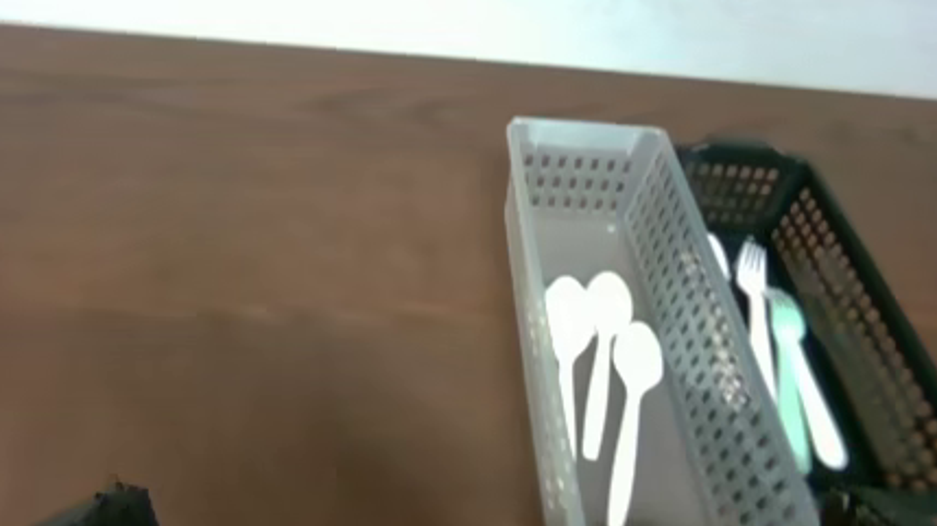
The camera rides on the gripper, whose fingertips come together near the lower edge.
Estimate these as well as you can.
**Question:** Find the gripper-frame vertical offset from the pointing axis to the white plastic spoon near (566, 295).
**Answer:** Down: 173 millimetres

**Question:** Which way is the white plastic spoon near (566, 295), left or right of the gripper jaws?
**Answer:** Right

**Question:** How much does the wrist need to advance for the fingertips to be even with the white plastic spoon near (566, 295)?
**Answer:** Approx. 393 millimetres

